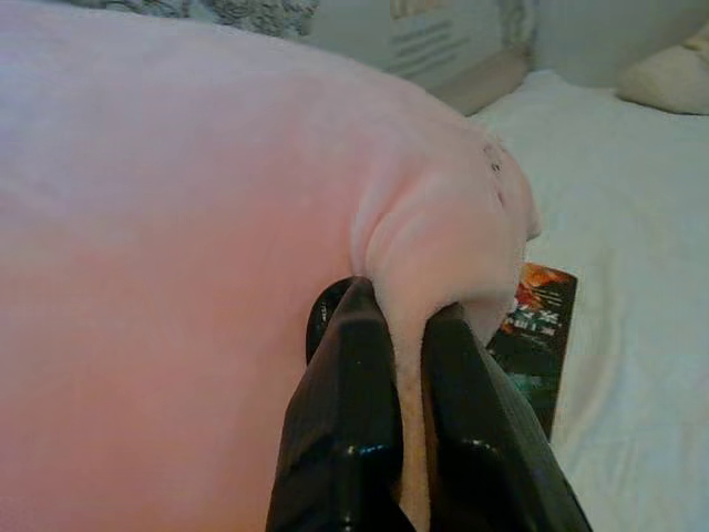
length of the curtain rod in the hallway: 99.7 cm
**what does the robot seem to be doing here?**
gripping a soft pink plush item

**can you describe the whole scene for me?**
a black two-fingered gripper is pinching a fold of a big, soft pink plush item that fills much of the view. a dark book or booklet with some orange on it is partly hidden underneath, lying on a white sheet. there's a pale cushion-like thing in the back corner and a light printed surface behind.

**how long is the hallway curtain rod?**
99.7 cm

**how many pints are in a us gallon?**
8 pints

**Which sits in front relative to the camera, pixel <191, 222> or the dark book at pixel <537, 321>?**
Pixel <191, 222>

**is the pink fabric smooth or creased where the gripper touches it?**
it's creased and pinched into a fold between the gripper's fingers.

